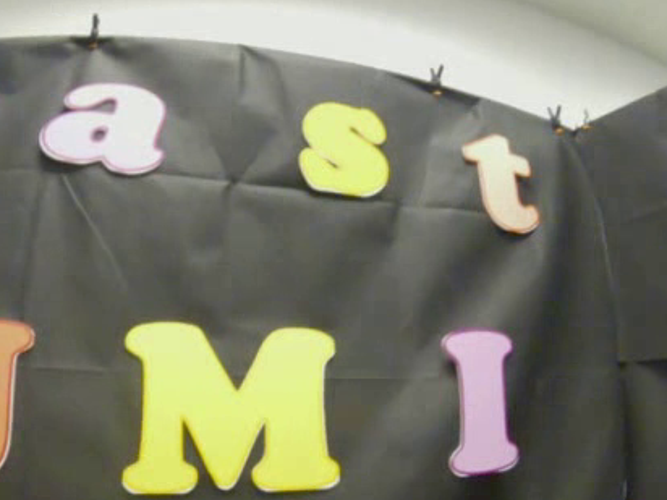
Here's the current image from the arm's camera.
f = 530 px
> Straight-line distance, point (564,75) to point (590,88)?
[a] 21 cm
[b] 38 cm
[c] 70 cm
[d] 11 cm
d
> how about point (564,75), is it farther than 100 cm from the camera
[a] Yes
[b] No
a
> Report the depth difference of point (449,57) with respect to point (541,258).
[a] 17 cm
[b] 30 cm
b
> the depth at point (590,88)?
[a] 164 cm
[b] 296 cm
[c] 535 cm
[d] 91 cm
a
